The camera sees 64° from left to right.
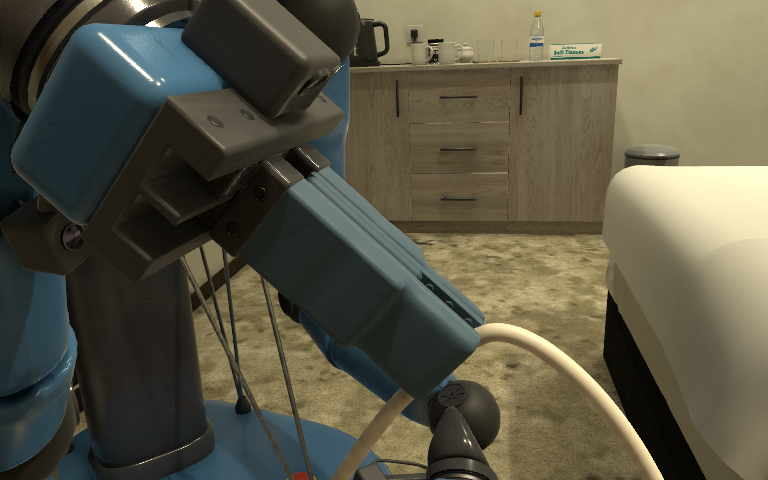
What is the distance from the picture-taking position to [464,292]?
7.494ft

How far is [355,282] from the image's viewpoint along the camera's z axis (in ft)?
0.597

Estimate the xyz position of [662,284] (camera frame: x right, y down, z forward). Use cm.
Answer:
(46.6, 7.5, 103.3)

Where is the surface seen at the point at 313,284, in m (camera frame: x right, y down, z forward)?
(-0.021, 0.013, 0.186)

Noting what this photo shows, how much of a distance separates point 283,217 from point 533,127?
9.043 feet

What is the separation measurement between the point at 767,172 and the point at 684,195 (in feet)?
1.175

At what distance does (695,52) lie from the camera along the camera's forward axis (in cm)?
298.9

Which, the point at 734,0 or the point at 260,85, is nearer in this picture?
the point at 260,85

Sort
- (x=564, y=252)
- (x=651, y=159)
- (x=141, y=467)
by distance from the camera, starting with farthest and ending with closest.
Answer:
1. (x=651, y=159)
2. (x=564, y=252)
3. (x=141, y=467)

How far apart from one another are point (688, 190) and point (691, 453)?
1.699ft

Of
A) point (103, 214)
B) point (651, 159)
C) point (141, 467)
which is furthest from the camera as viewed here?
point (651, 159)

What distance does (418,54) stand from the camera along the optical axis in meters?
2.844

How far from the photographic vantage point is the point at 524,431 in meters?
1.440

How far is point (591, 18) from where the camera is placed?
3.016 meters

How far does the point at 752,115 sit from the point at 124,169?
3484 millimetres

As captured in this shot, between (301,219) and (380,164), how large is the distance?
2799 mm

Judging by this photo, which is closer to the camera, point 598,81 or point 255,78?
point 255,78

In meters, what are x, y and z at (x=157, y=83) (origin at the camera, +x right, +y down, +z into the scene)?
(-0.055, -0.038, 0.150)

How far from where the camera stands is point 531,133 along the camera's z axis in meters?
2.807

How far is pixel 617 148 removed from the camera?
3.173m

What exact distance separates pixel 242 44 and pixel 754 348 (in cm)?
65.7

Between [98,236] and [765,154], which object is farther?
[765,154]

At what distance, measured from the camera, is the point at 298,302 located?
7.45 inches
